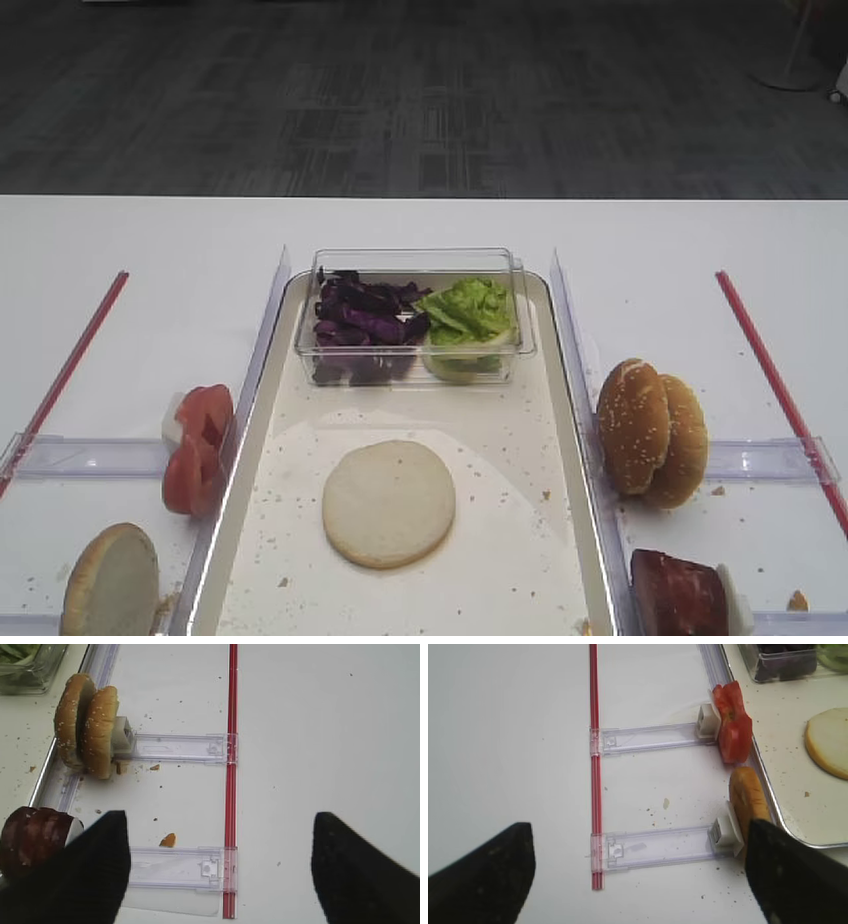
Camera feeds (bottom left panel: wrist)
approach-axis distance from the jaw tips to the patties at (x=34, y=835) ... 0.138 m.
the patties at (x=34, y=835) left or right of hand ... Left.
